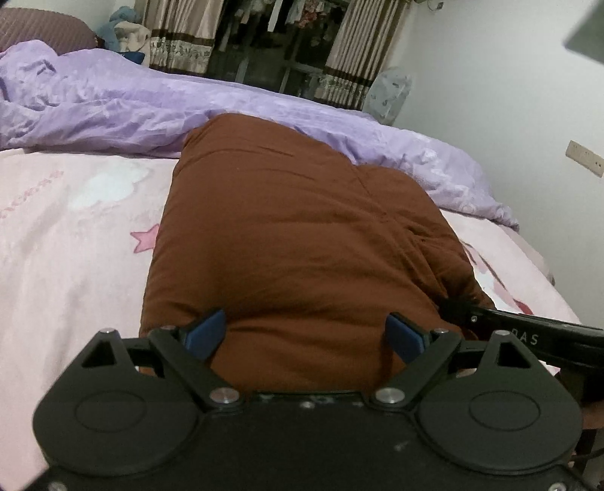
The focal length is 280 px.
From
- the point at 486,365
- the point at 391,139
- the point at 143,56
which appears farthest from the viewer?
the point at 143,56

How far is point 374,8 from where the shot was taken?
6.118 ft

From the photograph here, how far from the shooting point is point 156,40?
154.1cm

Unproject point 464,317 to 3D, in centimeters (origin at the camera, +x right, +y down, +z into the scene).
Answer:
(11.6, 5.5, 17.8)

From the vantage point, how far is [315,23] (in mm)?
2438

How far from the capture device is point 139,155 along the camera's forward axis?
16.79 inches

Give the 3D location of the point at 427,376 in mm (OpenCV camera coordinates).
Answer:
(32, 36, 65)

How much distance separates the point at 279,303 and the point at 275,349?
0.025 metres

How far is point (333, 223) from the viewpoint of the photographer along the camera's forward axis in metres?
0.195

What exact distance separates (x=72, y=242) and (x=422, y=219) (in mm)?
357

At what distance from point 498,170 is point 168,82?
5.582 feet

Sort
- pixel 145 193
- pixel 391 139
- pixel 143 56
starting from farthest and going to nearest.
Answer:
pixel 143 56 > pixel 391 139 > pixel 145 193

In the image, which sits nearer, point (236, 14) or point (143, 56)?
point (143, 56)

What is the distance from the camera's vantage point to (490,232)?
24.81 inches

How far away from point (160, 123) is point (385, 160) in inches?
18.91

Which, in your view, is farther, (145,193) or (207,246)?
(145,193)

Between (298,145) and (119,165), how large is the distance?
0.305 metres

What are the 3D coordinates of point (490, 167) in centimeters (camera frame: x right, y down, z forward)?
(112.7, -46.5, 141.1)

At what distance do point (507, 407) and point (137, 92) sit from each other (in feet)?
2.676

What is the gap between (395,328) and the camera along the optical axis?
0.412 feet

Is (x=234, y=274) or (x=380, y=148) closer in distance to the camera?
(x=234, y=274)

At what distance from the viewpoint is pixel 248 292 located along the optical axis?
0.142 m

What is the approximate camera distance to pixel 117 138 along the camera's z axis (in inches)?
15.22
